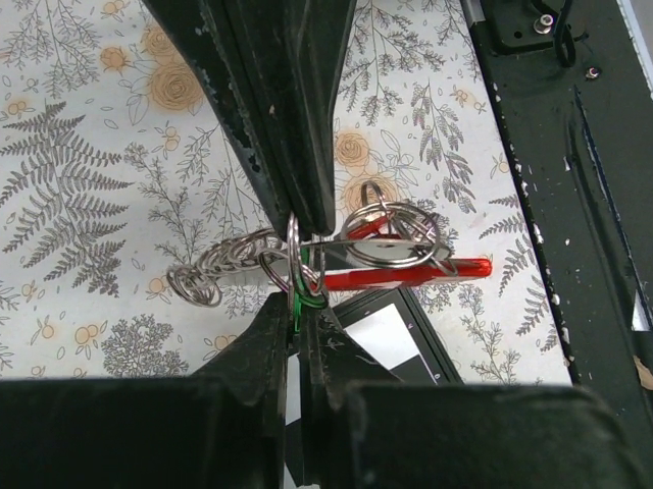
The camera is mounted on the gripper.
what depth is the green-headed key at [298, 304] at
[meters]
0.124 m.
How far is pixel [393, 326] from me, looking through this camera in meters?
0.286 m.
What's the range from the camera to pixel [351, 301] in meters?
0.288 m.
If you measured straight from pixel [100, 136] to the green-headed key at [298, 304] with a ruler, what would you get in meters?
0.272 m.
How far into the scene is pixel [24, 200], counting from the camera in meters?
0.308 m.
